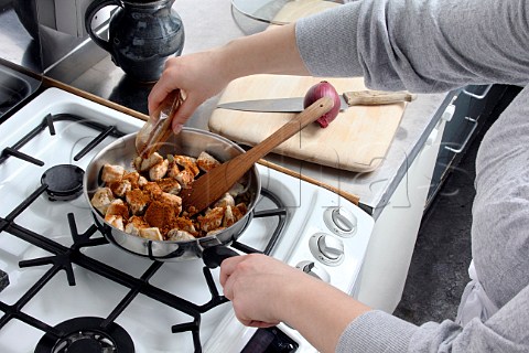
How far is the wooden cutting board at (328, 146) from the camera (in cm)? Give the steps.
Edges: (222, 92), (394, 135)
True size ≈ 25.3 cm
Size in pixels = sqrt((394 - 222)^2 + (135 - 92)^2) = 177 px
Focal length ≈ 730 px
Depth = focal length * true size / size in pixels = 730 * 25.3 / 177 = 104.3 cm
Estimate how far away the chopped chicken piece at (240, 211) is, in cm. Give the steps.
Edges: (238, 203), (238, 220)
True size ≈ 2.0 cm
Size in pixels = 220 - 203 = 17 px
Depth = focal length * true size / size in pixels = 730 * 2.0 / 17 = 85.9 cm
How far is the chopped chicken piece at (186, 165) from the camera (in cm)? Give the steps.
Edges: (174, 155), (199, 173)
True size ≈ 3.8 cm
Size in pixels = sqrt((199 - 174)^2 + (173 - 155)^2) = 31 px
Depth = focal length * true size / size in pixels = 730 * 3.8 / 31 = 89.5 cm
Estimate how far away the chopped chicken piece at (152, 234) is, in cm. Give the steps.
Edges: (139, 234), (161, 234)
True size ≈ 2.4 cm
Size in pixels = 161 - 139 = 22 px
Depth = focal length * true size / size in pixels = 730 * 2.4 / 22 = 79.6 cm
